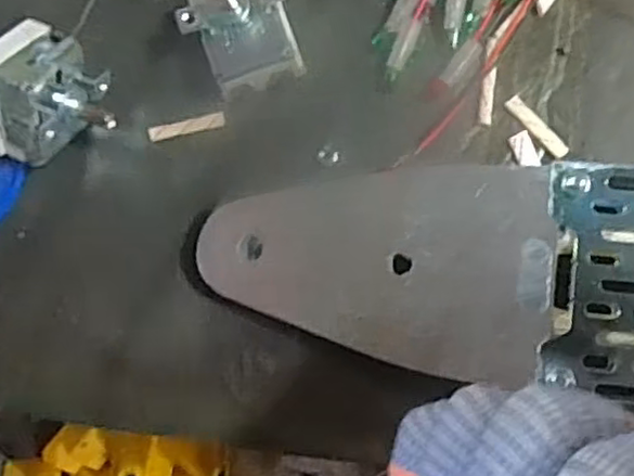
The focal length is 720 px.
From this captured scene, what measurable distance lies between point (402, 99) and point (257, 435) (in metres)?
0.13

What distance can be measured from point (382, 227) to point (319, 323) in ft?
0.12

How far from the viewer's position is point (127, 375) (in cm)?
26.2

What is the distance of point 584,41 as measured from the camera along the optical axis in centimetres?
24.9

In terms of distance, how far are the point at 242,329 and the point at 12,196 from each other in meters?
0.10

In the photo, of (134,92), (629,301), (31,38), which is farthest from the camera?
(134,92)

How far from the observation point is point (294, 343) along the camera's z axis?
0.25 meters

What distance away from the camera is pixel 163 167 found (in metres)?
0.27

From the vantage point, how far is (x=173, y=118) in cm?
27.6

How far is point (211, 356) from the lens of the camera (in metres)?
0.26

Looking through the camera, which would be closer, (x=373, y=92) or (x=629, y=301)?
(x=629, y=301)

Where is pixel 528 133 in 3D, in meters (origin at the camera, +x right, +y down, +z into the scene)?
(0.075, -0.037, 0.246)

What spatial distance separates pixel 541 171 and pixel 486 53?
0.186 ft

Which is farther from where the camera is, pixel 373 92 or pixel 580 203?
pixel 373 92

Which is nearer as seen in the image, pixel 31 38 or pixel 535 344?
pixel 535 344

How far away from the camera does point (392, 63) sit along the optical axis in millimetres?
259

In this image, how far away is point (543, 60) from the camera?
0.25 metres

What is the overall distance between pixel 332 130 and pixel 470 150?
0.05 m

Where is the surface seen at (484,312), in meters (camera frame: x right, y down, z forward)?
(0.053, 0.024, 0.224)

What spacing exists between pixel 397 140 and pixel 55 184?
0.12m

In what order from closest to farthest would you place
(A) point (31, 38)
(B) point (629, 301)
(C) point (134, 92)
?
(B) point (629, 301) → (A) point (31, 38) → (C) point (134, 92)

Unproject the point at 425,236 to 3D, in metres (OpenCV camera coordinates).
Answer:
(0.035, 0.000, 0.232)

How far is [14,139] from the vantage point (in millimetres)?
258
